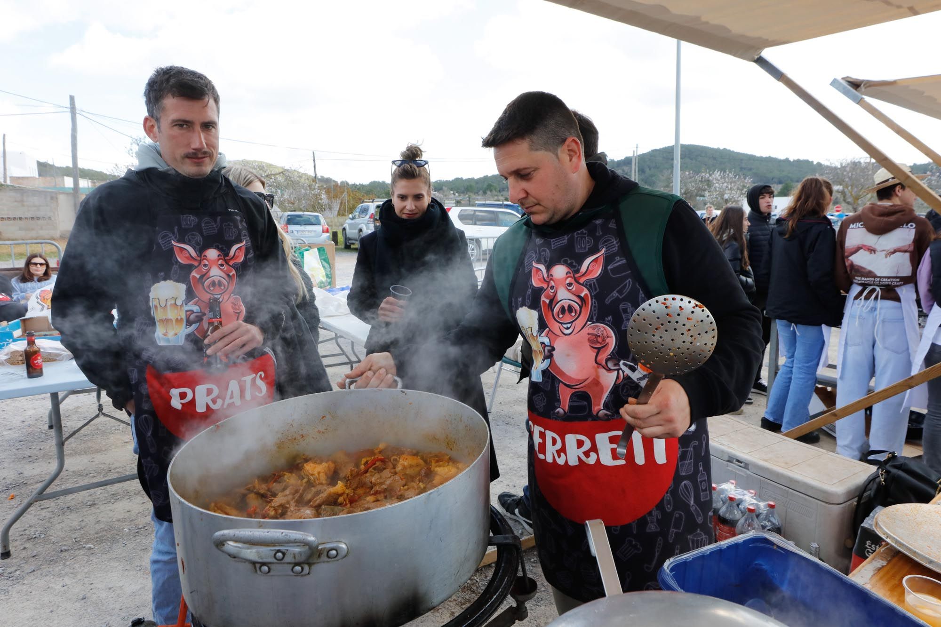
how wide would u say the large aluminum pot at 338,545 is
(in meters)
About 0.44 m.
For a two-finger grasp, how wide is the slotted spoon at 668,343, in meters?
I'd estimate 0.13 m.
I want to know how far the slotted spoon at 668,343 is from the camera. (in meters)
0.98 m from the camera.
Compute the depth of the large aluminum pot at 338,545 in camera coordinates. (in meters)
Maybe 0.82 m.
